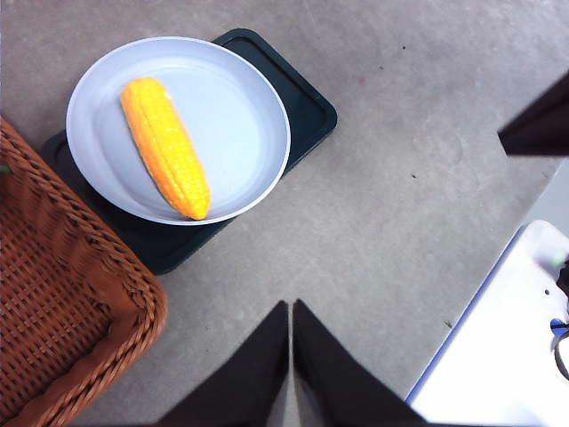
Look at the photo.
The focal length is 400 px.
Camera distance of pixel <203, 23> (inches)?

18.9

If you measured straight from pixel <260, 221> to pixel <203, 23> with a ruler, what would you get (inches)?

10.0

Which one is less deep in the scene, pixel <140, 98> or pixel <546, 214>?

pixel <140, 98>

From pixel <546, 214>, how far is pixel <140, 98> (inches)?

18.8

At what distance from the camera does pixel <260, 221> appear (inches)?

15.9

I want the one farther from the camera, pixel <148, 185> or pixel <92, 350>.

pixel <148, 185>

distance from camera to pixel <508, 302> (inches)?

17.0

Tell me the distance between pixel <92, 350> and pixel <148, 185>. [inches]

5.8

